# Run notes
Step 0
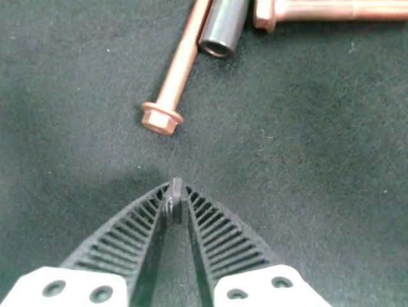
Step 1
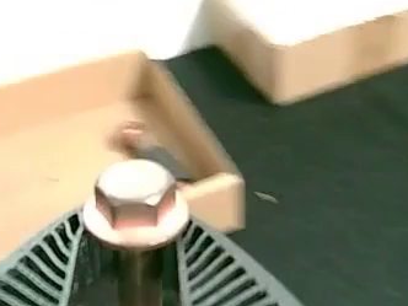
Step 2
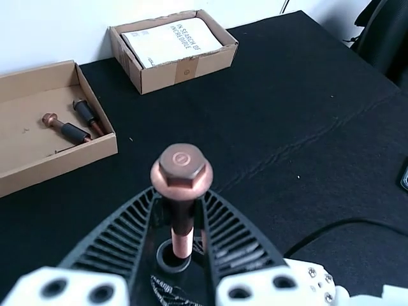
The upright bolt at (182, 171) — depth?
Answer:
10.2 centimeters
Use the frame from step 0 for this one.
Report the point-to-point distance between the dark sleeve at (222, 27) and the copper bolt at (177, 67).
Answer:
2.8 centimeters
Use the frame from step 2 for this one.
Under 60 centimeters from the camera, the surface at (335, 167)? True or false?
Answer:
true
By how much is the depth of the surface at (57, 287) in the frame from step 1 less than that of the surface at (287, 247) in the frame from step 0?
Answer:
3.3 centimeters
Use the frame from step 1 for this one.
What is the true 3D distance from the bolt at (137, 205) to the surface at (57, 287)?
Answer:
2.1 centimeters
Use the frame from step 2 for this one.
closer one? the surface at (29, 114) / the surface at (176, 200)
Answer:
the surface at (176, 200)
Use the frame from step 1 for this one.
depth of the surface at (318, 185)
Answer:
34.3 centimeters
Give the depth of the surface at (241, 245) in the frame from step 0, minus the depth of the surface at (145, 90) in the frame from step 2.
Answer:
-35.9 centimeters
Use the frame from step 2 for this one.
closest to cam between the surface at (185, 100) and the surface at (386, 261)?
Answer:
the surface at (386, 261)
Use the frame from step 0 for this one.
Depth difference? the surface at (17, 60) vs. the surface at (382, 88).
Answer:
2.6 centimeters
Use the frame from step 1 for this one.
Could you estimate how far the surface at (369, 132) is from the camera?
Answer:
37.6 centimeters
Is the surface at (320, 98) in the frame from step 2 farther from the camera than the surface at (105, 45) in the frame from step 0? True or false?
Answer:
true
